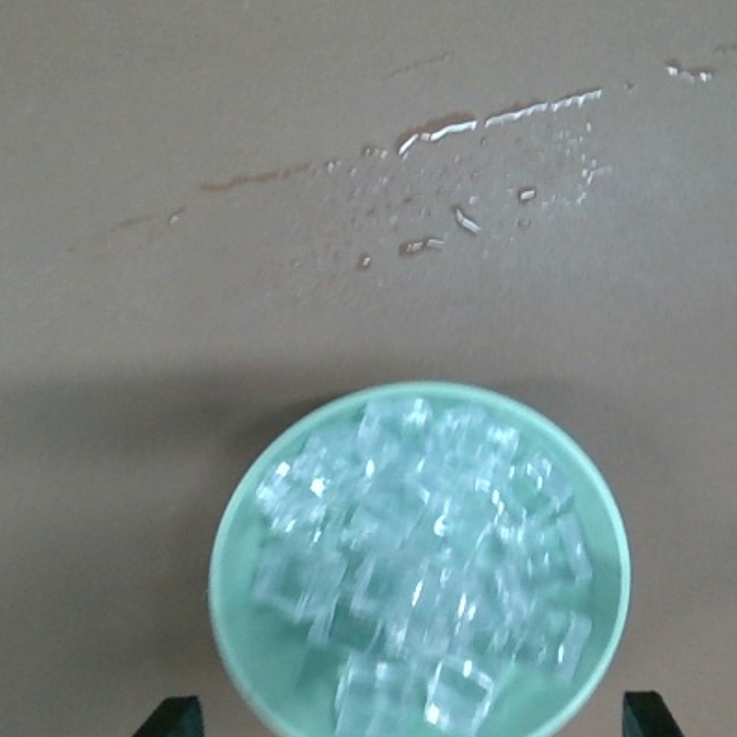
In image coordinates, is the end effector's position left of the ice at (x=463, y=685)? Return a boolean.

True

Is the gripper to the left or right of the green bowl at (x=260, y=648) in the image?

Right

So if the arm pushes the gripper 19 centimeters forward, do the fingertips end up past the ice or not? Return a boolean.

True

